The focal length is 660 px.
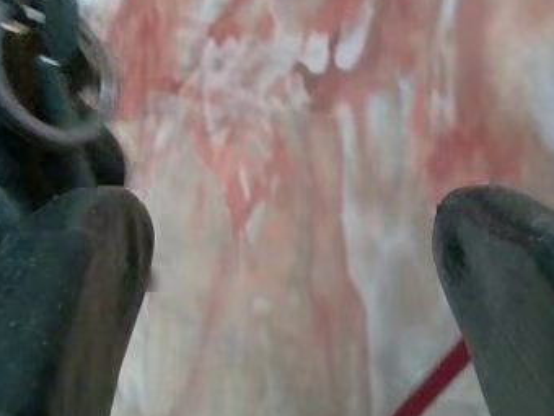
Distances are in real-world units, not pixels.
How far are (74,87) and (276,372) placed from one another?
0.956 feet

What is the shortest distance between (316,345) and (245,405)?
0.107 m

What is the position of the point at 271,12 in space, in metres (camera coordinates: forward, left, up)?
(0.388, 0.004, 0.119)

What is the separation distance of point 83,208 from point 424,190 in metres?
0.189

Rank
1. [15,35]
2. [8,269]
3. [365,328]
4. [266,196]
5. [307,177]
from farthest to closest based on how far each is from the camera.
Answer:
[266,196] > [307,177] > [365,328] > [15,35] > [8,269]

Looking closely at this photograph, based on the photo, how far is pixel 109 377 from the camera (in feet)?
0.271

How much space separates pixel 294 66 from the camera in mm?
360

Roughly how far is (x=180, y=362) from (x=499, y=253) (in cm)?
48.4

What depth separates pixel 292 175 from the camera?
361mm

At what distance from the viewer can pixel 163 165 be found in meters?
0.587

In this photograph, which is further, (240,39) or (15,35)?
(240,39)

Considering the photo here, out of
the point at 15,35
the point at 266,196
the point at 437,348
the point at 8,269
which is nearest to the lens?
the point at 8,269

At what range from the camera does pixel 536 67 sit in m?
0.208

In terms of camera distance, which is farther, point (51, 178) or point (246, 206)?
point (246, 206)

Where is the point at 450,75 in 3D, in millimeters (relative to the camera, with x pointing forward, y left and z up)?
(245, -66, 51)

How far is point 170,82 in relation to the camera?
22.57 inches

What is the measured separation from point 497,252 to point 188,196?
455 mm

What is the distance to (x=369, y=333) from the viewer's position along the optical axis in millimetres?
293

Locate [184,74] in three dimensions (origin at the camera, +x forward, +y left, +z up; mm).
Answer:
(536, 77, 112)

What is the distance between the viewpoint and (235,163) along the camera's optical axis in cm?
43.6

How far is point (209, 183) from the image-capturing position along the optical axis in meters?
0.480

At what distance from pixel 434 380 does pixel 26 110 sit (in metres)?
0.205

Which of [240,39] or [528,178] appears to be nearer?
[528,178]
